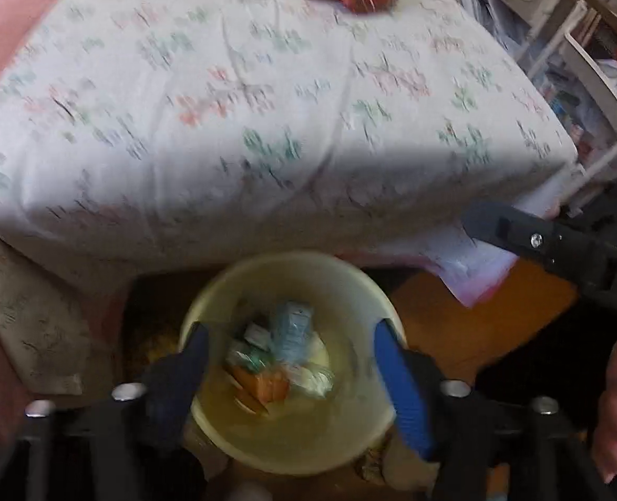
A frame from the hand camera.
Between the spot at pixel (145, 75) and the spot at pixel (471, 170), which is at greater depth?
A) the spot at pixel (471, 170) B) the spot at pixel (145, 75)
A)
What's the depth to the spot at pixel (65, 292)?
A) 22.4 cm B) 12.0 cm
A)
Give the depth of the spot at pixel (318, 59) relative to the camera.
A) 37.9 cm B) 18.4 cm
B)
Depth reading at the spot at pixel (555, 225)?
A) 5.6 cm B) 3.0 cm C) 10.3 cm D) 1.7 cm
C)
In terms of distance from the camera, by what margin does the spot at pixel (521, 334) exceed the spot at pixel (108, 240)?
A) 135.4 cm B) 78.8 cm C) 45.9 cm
C)
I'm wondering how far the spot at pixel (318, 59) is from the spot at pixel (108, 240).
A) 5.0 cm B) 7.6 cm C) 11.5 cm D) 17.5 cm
D)
